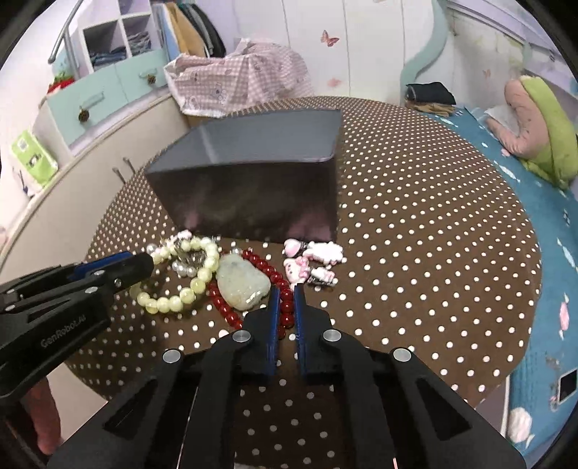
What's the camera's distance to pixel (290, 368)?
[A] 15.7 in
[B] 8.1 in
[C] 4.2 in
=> C
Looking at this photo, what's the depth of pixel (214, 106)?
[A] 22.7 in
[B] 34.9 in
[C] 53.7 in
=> B
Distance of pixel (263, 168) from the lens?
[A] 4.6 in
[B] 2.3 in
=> A
